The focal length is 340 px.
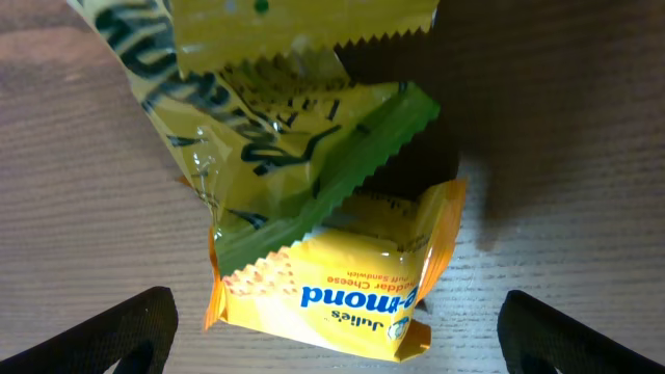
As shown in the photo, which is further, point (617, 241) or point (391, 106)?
point (617, 241)

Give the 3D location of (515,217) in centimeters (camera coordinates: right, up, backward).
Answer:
(5.4, -0.9, -10.1)

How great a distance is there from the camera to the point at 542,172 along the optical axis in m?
0.094

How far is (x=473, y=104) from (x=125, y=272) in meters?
0.145

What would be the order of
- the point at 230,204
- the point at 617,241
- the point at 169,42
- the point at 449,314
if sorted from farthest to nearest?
the point at 449,314
the point at 617,241
the point at 230,204
the point at 169,42

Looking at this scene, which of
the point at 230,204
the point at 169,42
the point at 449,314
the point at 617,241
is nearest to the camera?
the point at 169,42

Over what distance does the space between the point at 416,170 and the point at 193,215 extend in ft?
0.258

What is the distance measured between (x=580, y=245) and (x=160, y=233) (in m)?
0.142

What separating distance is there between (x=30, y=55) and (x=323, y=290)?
116 mm

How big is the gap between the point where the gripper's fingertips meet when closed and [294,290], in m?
0.012

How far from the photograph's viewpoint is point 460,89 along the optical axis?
0.290ft

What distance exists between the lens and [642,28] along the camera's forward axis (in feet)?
0.252

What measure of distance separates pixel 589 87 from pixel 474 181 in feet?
0.118

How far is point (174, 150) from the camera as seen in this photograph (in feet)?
0.229

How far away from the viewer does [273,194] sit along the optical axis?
74 mm

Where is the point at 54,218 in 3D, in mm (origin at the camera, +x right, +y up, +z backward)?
(-111, -13, -132)

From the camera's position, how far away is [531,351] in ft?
0.265

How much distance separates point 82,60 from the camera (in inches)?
4.03

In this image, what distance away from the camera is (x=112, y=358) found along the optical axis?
7.1cm

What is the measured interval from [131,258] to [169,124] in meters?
0.095

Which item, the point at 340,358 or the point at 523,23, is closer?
the point at 523,23

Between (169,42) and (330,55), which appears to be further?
(330,55)

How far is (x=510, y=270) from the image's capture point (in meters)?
0.109

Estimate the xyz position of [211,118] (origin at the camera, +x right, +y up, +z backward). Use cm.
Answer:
(-2.3, 1.3, -6.2)

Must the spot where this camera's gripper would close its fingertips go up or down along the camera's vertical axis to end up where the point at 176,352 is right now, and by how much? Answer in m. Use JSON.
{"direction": "down", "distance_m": 0.043}

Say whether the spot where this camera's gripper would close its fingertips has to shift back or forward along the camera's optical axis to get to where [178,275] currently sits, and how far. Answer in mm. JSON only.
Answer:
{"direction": "forward", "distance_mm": 39}

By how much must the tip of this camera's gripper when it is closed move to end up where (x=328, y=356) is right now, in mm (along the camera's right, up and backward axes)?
(-2, -37, -45)
